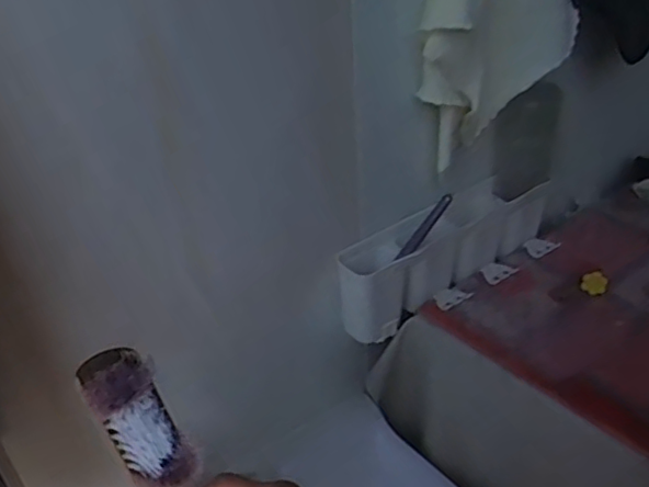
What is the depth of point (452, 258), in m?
0.73
